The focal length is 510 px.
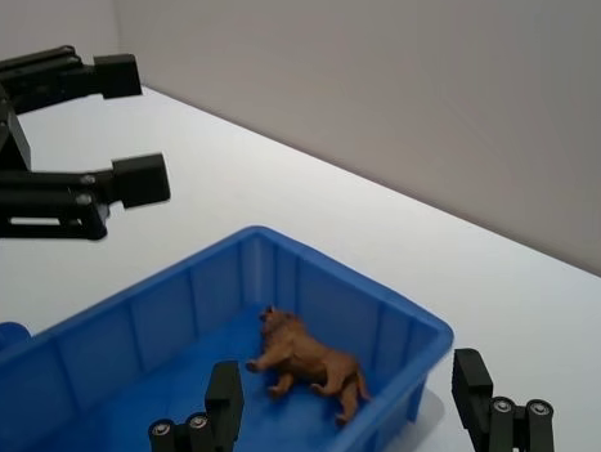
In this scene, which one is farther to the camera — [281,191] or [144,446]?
[281,191]

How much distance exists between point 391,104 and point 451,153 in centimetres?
8.5

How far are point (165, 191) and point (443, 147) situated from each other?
39.4 cm

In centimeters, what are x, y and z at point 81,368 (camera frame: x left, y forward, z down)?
(13.1, 30.9, 8.6)

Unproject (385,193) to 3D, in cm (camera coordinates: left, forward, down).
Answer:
(-9.9, 58.1, -3.7)

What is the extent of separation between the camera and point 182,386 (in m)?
0.342

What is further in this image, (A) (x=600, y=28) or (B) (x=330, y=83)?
(B) (x=330, y=83)

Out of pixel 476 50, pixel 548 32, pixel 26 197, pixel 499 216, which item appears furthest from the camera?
pixel 499 216

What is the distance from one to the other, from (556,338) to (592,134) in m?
0.178

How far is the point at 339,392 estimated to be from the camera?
1.086 ft

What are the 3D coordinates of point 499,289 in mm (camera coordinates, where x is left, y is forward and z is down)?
(-180, 444, 57)

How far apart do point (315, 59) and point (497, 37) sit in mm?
219

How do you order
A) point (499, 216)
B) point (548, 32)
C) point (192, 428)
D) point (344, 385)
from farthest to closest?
point (499, 216), point (548, 32), point (344, 385), point (192, 428)

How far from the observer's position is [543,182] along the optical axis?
0.469 metres

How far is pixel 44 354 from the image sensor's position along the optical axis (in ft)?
0.944

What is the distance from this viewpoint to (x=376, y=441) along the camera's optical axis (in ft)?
0.898

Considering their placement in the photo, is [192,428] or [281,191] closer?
[192,428]

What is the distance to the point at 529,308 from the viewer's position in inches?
16.63

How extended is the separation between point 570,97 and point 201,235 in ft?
1.177

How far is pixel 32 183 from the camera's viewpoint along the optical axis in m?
0.182

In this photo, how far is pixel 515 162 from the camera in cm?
48.1

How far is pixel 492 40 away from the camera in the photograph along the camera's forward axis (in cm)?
45.3

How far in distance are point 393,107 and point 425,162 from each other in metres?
0.070
